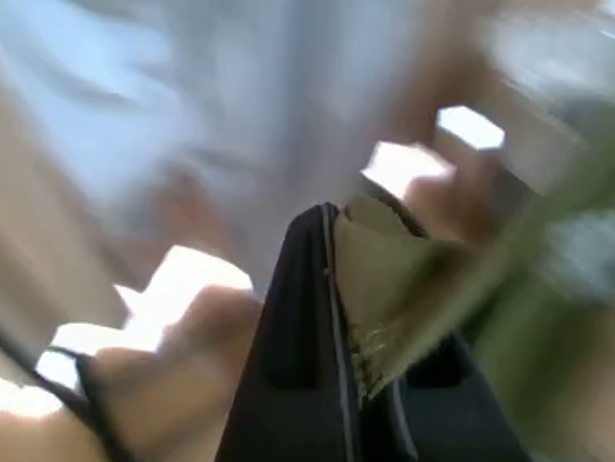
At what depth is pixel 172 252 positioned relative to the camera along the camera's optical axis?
1050mm

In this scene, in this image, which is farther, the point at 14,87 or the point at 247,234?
the point at 247,234

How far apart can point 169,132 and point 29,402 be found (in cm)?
75.0

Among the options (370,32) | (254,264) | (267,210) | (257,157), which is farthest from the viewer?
(254,264)

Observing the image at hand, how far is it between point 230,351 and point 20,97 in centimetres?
64.0

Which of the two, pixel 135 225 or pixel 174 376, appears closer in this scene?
pixel 135 225

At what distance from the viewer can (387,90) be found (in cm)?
43.4

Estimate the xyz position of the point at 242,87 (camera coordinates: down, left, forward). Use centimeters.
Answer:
(-12.9, 5.9, 49.4)

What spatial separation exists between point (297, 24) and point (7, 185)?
52.1cm

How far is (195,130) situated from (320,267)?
1.653ft

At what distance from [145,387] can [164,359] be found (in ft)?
0.209

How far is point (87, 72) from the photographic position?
1.853ft

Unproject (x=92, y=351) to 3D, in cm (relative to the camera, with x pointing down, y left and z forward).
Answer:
(24.0, 43.3, 108.7)

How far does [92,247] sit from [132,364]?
12.73 inches

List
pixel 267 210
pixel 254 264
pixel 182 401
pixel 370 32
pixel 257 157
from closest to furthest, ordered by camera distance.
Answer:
pixel 370 32, pixel 257 157, pixel 267 210, pixel 254 264, pixel 182 401

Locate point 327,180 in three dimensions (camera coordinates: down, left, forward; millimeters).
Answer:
(-50, -19, 548)

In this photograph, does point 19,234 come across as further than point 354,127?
Yes

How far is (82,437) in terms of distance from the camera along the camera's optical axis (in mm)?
1010

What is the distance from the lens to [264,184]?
60.0 cm

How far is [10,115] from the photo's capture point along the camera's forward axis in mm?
644

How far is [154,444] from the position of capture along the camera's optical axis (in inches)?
38.66

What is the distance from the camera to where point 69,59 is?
556mm

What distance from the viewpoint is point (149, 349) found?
3.567 ft
